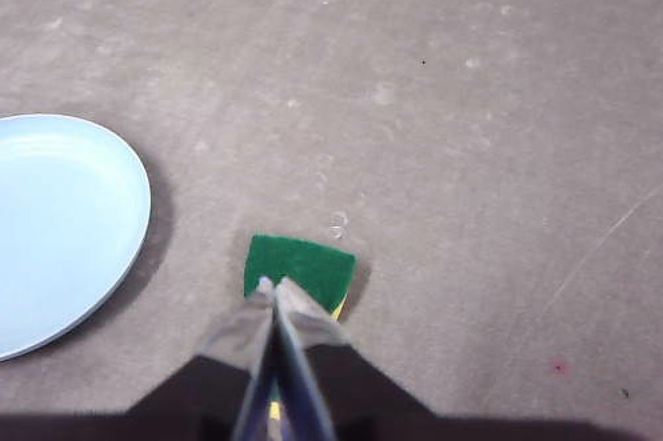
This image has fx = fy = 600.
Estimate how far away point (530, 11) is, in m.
0.558
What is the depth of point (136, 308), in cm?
39.0
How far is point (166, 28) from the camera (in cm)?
56.7
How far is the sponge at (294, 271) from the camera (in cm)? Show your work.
Actual size: about 6.5 cm
Edges: (246, 260), (348, 285)
Size in the image = sqrt((348 - 246)^2 + (285 - 260)^2) = 105 px
Depth = focal length * actual size / size in the image = 600 * 6.5 / 105 = 37.1 cm
